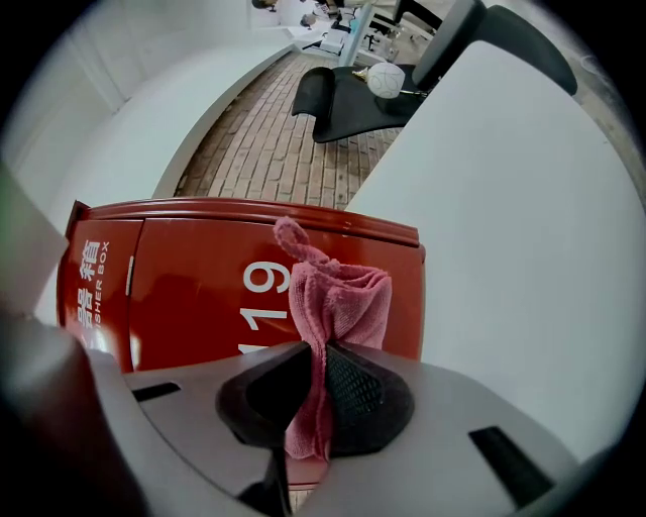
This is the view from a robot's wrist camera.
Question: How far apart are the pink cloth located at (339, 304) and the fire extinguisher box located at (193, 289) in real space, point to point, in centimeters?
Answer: Around 11.4 centimeters.

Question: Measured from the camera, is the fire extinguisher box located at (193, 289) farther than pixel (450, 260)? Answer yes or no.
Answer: No.

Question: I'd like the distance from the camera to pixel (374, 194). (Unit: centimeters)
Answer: Around 29.6 centimeters.

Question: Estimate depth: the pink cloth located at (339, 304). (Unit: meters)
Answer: Around 0.104 meters.

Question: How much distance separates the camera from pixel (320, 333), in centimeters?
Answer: Around 10.3 centimeters.

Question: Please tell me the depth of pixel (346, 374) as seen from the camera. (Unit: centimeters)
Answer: Around 7.9 centimeters.

